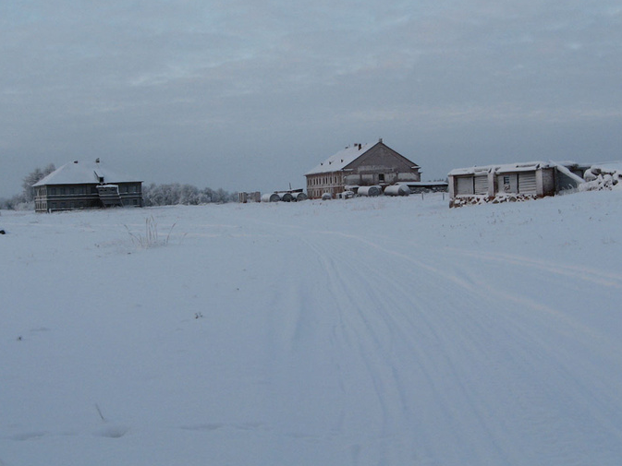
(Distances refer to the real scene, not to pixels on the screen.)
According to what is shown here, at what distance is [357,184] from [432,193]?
47.1 feet

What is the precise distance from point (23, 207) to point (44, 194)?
59.5 feet

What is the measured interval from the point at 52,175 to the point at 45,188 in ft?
5.36

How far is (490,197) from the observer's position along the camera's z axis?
3134 cm

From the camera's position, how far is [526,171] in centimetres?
2986

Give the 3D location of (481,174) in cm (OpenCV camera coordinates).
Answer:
(1040, -360, 3210)

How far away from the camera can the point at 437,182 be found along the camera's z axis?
6548 centimetres

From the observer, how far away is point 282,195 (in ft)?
213

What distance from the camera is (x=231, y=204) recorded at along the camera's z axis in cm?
6156

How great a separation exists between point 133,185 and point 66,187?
6.99 metres

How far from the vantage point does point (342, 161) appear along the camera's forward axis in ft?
220

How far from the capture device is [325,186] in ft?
226

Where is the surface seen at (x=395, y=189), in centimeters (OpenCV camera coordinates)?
(900, -474, 5635)

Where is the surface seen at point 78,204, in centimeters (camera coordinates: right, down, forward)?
(-2553, -327, 5816)

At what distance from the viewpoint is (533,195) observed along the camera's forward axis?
2947 cm

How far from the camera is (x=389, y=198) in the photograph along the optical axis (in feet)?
158
